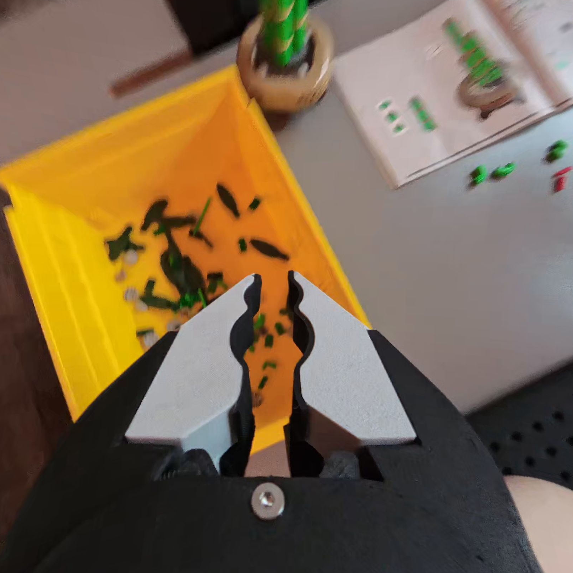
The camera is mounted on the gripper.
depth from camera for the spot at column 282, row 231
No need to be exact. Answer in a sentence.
I'd say 29 centimetres.

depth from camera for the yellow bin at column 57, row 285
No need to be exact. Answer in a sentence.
I'd say 23 centimetres.

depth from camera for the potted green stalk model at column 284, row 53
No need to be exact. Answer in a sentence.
I'd say 29 centimetres.

